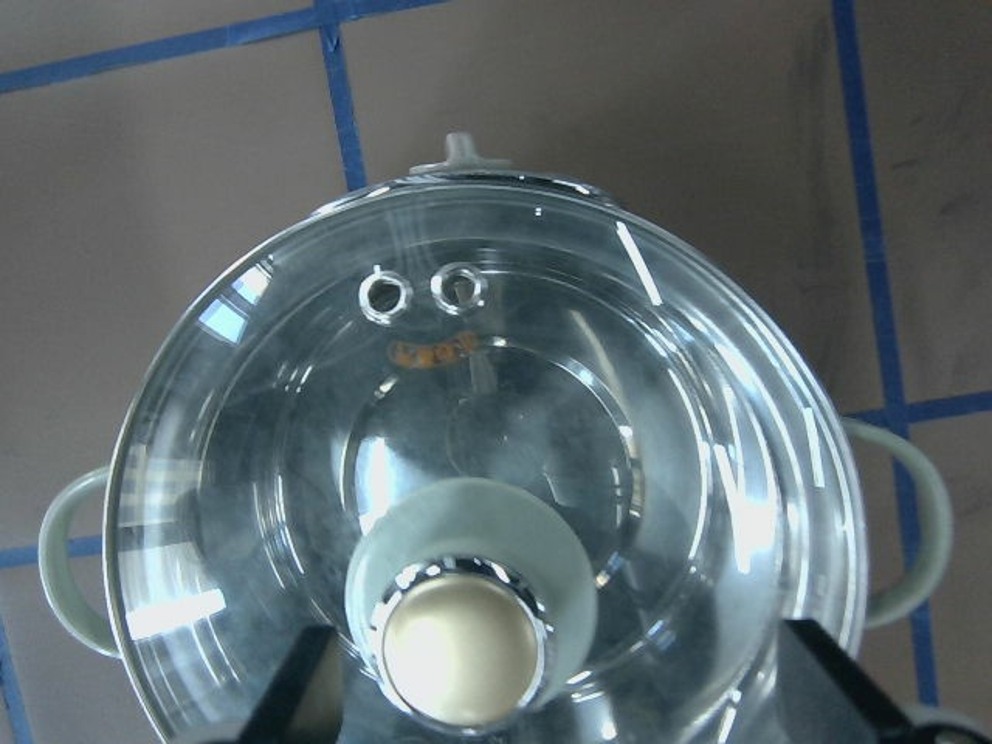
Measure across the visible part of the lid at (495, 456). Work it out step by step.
Actual size: about 22.7 cm
Endpoints: (118, 456), (850, 456)
Size in pixels = 850 - 118 = 732 px
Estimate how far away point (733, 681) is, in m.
0.253
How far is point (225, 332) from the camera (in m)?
0.228
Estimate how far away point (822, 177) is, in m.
0.340
